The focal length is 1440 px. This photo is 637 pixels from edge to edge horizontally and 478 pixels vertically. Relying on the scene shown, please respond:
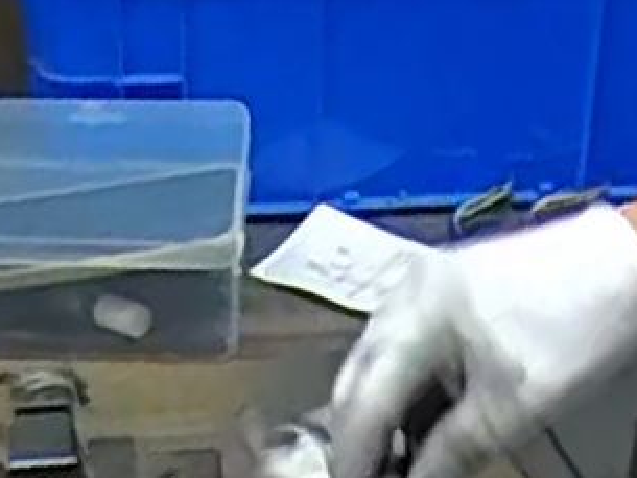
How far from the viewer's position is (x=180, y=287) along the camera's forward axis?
783 millimetres

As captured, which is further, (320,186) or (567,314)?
(320,186)

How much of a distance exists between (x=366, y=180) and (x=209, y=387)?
225 mm

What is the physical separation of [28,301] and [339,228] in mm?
213

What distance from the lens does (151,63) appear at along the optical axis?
83.4cm

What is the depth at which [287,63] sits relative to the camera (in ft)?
2.814

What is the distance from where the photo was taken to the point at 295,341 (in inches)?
31.32

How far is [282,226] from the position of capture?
89.5cm

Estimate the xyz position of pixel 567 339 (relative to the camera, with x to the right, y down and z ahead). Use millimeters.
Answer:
(83, 33, 486)

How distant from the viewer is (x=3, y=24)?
1236 millimetres

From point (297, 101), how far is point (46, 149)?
0.160 meters

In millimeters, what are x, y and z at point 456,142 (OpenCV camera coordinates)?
(92, -64, 961)

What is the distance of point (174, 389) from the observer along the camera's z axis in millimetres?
756

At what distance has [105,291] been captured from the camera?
0.760m

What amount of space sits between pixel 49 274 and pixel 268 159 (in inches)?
7.34

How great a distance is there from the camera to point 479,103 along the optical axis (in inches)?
37.35

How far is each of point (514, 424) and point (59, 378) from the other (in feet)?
0.740

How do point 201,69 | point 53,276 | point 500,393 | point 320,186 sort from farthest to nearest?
1. point 320,186
2. point 201,69
3. point 53,276
4. point 500,393

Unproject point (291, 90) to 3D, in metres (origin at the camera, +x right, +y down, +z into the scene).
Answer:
(-0.016, -0.090, 0.873)

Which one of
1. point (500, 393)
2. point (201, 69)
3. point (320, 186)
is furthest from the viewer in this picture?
point (320, 186)

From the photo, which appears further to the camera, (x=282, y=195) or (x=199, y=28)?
(x=282, y=195)

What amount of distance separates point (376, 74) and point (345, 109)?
0.030m

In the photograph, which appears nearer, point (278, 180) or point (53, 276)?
point (53, 276)
